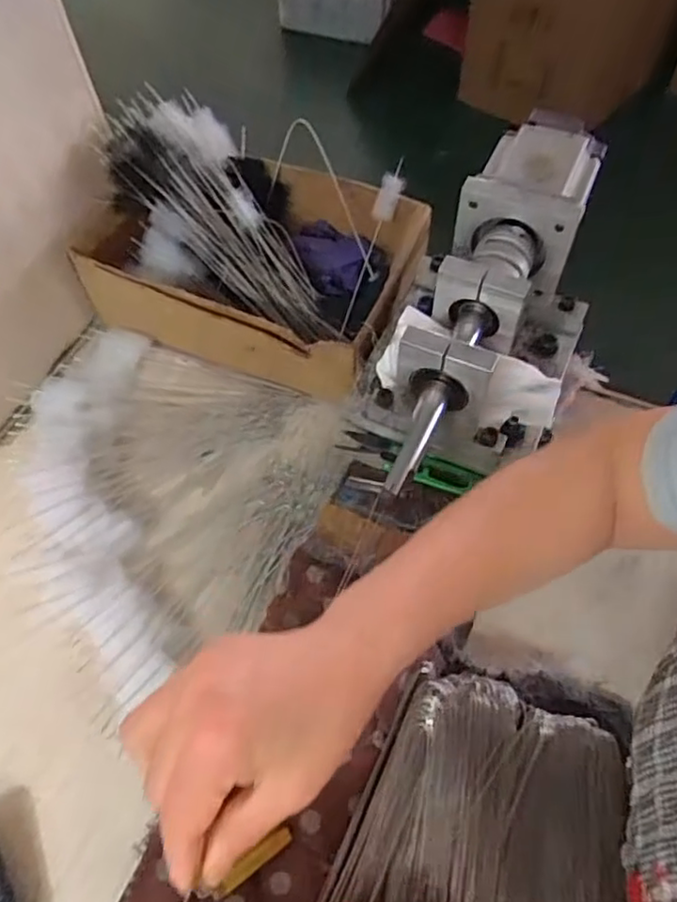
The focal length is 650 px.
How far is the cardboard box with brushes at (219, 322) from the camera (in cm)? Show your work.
Edge pixels: (97, 220), (390, 316)
Actual size ≈ 28.2 cm
Size in pixels = √((390 − 97)² + (316 − 220)²) = 308 px
Distance from the camera = focal length × actual size / size in pixels = 650 × 28.2 / 308 = 59.5 cm
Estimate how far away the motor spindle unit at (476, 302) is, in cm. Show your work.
Edge pixels: (574, 121), (393, 495)
Actual size ≈ 30.9 cm
Size in pixels = √((574 − 393)² + (495 − 121)²) = 415 px
Distance from the camera = focal length × actual size / size in pixels = 650 × 30.9 / 415 = 48.4 cm
